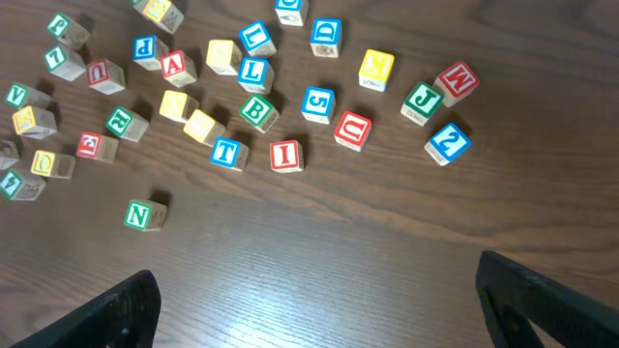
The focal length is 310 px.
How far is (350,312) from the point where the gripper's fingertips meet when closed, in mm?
266

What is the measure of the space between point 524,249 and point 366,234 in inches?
6.18

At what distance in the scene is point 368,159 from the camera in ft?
1.14

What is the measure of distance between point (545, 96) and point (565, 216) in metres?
0.12

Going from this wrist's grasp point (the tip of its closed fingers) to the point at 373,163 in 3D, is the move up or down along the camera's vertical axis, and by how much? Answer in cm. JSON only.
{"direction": "up", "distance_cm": 4.4}

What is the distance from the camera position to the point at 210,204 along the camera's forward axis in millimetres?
374

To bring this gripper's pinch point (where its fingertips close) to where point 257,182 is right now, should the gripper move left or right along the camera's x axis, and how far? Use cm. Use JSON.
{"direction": "left", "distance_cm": 5.6}

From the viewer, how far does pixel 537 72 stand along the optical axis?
0.33 meters

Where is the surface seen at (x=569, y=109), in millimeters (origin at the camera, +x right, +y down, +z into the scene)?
(272, -65, 321)

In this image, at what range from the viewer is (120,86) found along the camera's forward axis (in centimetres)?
40.7

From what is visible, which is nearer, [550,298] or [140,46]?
[550,298]

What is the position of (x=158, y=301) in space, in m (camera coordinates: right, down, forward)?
(-0.047, 0.040, 0.098)

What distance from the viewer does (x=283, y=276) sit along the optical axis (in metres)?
0.35

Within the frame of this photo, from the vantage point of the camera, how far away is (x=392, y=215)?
13.25 inches

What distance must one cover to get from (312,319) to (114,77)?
14.94 inches

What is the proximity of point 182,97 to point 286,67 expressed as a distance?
12.8 cm

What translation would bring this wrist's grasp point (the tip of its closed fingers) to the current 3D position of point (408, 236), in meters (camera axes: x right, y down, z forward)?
(0.108, 0.033, 0.236)

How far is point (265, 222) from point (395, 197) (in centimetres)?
14.7

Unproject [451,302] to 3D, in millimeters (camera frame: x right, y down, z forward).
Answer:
(147, 132, 316)

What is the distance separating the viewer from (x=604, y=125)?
314 mm

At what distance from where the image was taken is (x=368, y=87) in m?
0.36

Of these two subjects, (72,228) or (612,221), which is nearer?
(612,221)

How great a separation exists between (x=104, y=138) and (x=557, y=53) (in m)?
0.53

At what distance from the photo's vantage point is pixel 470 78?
0.31 metres

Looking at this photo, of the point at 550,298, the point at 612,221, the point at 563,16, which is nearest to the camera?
the point at 550,298

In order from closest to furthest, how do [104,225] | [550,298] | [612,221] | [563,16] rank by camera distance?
1. [550,298]
2. [612,221]
3. [563,16]
4. [104,225]

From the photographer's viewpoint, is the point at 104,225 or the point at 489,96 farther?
the point at 104,225
